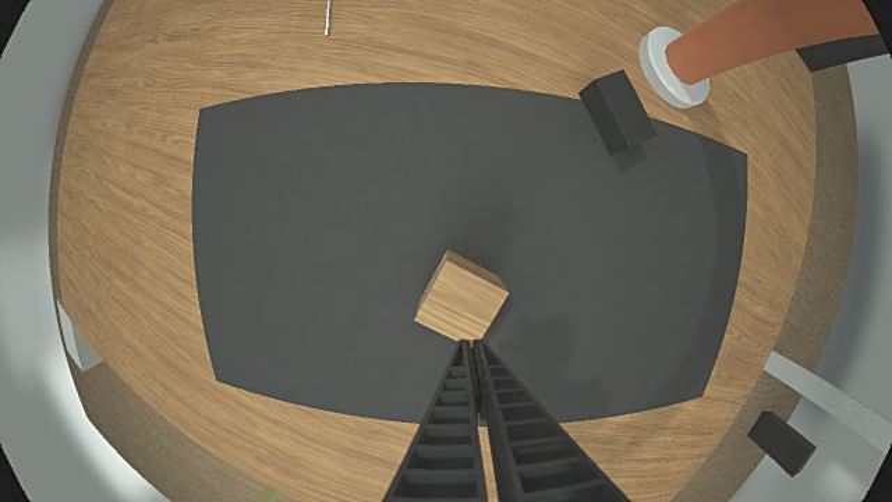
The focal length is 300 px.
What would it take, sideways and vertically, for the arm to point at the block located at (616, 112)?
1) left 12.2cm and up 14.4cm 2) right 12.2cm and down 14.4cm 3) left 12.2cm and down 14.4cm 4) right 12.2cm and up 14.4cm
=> 4)
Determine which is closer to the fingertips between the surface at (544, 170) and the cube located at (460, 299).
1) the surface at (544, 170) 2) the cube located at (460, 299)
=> 2)
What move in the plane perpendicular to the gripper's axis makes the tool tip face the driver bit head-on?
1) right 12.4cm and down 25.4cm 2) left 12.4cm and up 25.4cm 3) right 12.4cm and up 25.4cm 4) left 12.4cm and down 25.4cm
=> 2)
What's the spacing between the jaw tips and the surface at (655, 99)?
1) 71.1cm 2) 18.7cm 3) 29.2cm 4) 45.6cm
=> 3)
